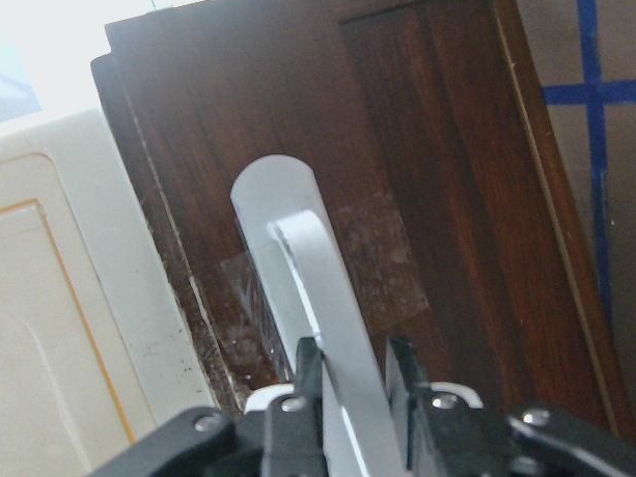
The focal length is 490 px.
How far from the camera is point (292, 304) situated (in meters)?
0.177

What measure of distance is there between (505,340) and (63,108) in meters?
0.235

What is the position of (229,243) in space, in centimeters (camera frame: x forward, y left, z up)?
(19.1, 3.5, -0.2)

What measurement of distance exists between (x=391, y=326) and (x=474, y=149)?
9.9 centimetres

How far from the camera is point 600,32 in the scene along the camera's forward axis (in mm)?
202

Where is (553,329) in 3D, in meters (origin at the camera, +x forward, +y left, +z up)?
(0.251, -0.122, -0.047)

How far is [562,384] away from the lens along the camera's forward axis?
25.4 centimetres

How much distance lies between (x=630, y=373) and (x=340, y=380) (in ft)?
0.632

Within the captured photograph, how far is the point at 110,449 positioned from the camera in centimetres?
21.8

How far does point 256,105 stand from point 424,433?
0.136 m

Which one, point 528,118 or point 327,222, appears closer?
point 327,222

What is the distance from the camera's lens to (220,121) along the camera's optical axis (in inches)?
7.33

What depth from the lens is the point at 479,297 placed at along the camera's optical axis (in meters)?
0.243

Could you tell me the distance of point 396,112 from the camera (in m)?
0.231

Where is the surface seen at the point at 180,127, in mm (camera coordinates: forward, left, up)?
(184, 52, 42)

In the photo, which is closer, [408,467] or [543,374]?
[408,467]

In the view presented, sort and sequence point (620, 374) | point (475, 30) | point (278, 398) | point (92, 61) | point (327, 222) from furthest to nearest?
point (620, 374) > point (475, 30) > point (92, 61) > point (327, 222) > point (278, 398)

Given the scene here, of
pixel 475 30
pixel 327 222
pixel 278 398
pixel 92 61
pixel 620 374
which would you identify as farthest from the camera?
pixel 620 374

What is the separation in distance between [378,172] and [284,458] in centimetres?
13.7

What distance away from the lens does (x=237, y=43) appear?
0.610 ft

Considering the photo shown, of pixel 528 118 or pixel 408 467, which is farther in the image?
pixel 528 118

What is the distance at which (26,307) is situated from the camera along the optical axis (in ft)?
0.685
